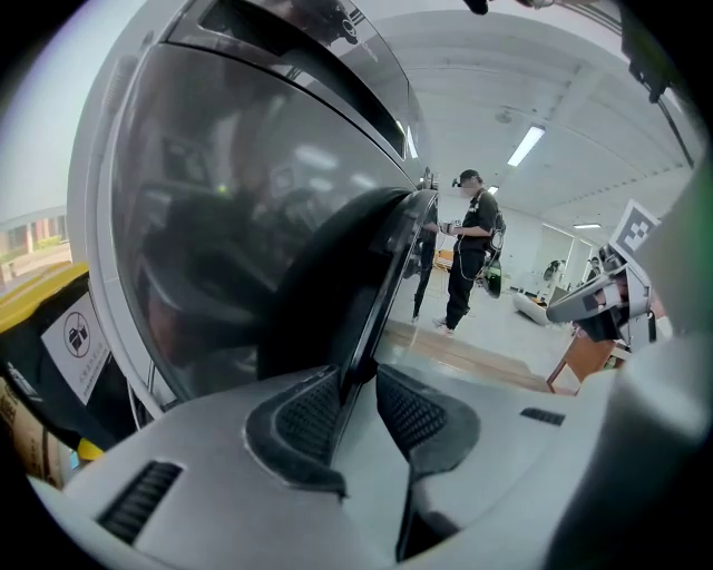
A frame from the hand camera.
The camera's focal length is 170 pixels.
Operator: Distance of the spot at pixel [445, 200] from the lens?
Robot: Around 4.816 m.
Operator: Give the depth of the spot at pixel [279, 167] relative to the camera.
Robot: Maybe 0.068 m.
Operator: distance from camera to the spot at pixel [350, 183]?
Robot: About 0.121 m.
Operator: Which lies at a shorter distance from the camera: the spot at pixel [440, 310] or the spot at pixel [324, 235]?
Robot: Should be the spot at pixel [324, 235].
Operator: Tell me the distance between the camera and the spot at pixel [295, 173].
Robot: Around 0.076 m.
Operator: How far does the camera sit from the spot at pixel [255, 226]?
Robot: 0.070 m from the camera.
